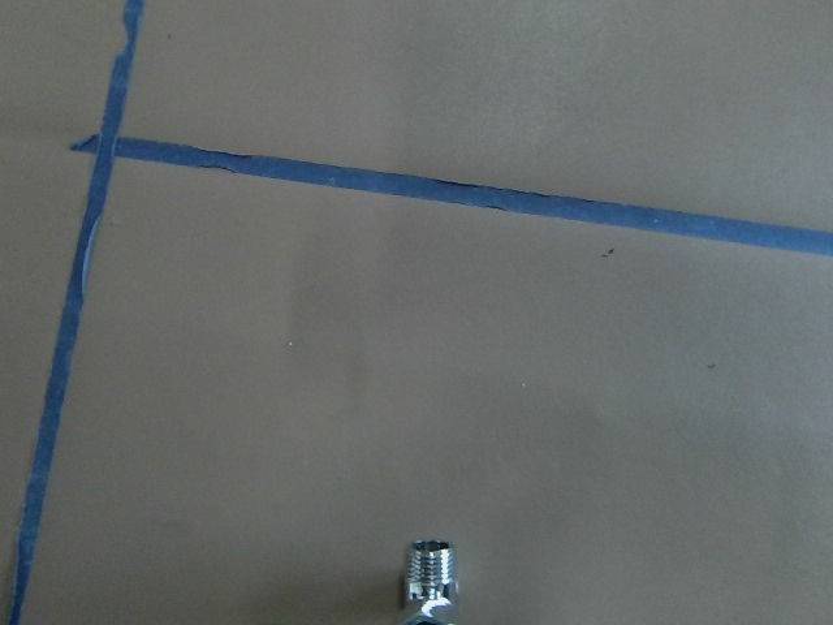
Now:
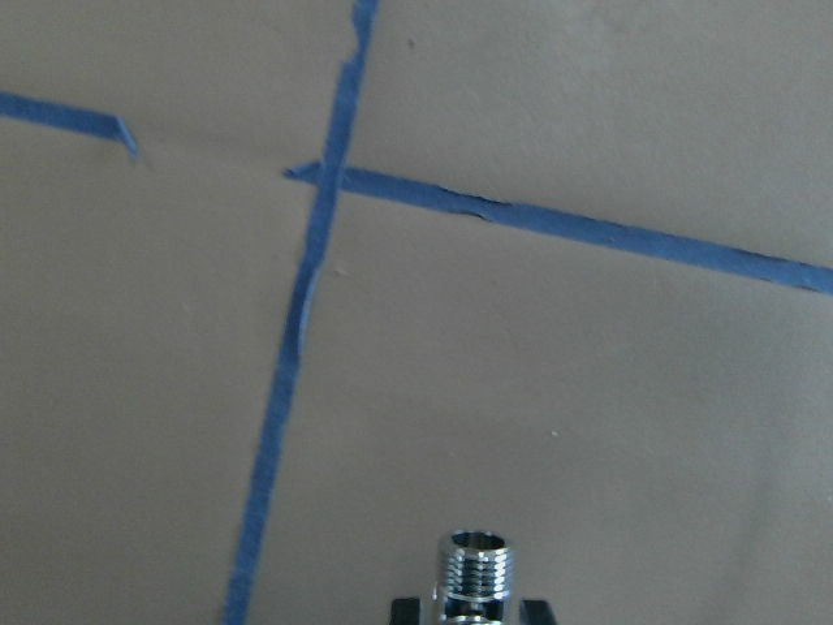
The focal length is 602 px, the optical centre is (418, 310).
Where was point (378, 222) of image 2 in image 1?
[145, 179]
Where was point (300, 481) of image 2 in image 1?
[85, 398]
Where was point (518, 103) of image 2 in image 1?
[255, 76]
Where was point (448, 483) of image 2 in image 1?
[206, 391]
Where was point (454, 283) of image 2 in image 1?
[207, 224]
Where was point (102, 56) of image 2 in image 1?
out of view
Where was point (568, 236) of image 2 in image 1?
[298, 180]
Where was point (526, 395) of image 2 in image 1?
[268, 312]
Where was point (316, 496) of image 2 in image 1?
[98, 410]
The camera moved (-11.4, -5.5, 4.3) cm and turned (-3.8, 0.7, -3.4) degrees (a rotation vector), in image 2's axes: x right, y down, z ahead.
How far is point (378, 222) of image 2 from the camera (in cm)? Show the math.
Match in image 1: (145, 179)
Lens distortion: small
With the camera's turn undone = (145, 179) rotated by (3.8, -0.7, 3.4) degrees = (141, 119)
Disparity in x = 141 - 378 = -237 px
Pixels from centre = 141 - 418 = -277 px
Depth = (focal length · move right - pixels from centre · move ahead) / disparity = (602 · (-11.4) - (-277) · 4.3) / (-237) = (-6862.8 - (-1191.1)) / (-237) = -5671.7 / (-237) = 23.9 cm
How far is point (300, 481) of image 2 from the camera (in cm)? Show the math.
Match in image 1: (85, 398)
Lens distortion: small
With the camera's turn undone = (85, 398) rotated by (3.8, -0.7, 3.4) degrees = (74, 338)
Disparity in x = 74 - 300 = -226 px
Pixels from centre = 74 - 418 = -344 px
Depth = (focal length · move right - pixels from centre · move ahead) / disparity = (602 · (-11.4) - (-344) · 4.3) / (-226) = (-6862.8 - (-1479.2)) / (-226) = -5383.6 / (-226) = 23.8 cm
